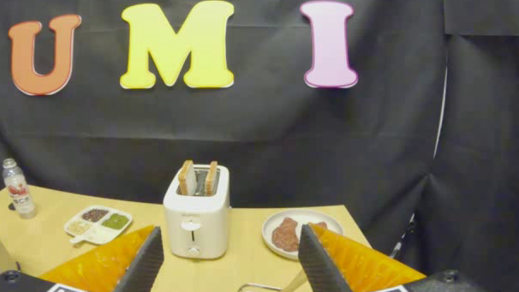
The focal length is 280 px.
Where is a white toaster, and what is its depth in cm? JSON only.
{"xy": [198, 213], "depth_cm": 49.7}
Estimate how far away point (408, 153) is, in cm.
81.5
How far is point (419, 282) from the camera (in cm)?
6.2
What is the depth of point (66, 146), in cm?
81.0
